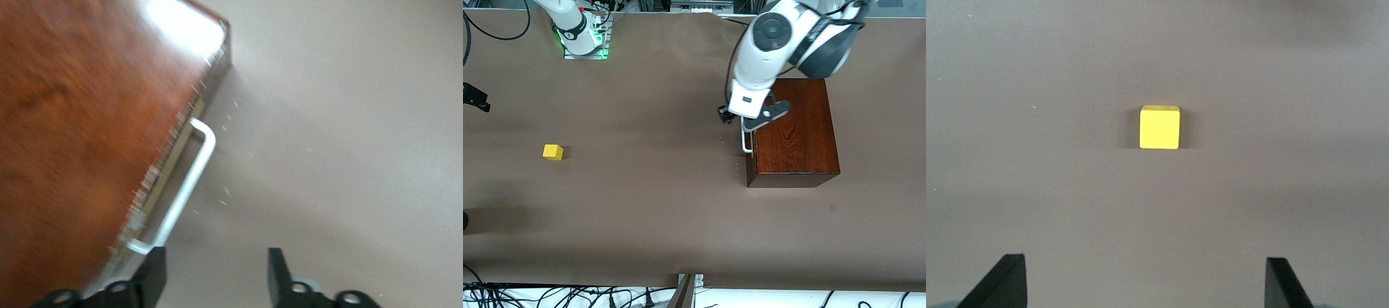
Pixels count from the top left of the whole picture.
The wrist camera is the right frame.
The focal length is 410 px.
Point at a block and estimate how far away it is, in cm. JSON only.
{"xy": [1159, 129], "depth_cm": 51.3}
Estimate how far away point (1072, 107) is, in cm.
55.8
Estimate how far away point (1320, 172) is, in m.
0.579
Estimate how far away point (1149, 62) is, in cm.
54.9
